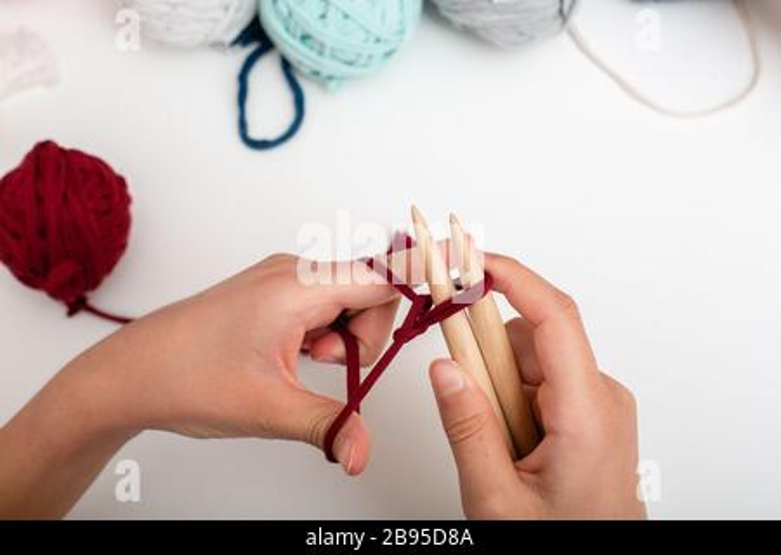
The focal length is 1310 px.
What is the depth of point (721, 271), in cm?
63.3
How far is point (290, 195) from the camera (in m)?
0.65
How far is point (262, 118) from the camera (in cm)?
66.2
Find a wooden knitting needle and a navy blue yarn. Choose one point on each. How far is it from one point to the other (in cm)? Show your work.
Wooden knitting needle: at (457, 321), depth ≈ 49.6 cm
Navy blue yarn: at (245, 89), depth ≈ 66.5 cm
Difference in the image plane ≈ 15.0 cm
Depth difference = 66.5 - 49.6 = 16.9 cm
Total distance = √(difference in the image plane² + depth difference²) = √(15.0² + 16.9²) = 22.6 cm
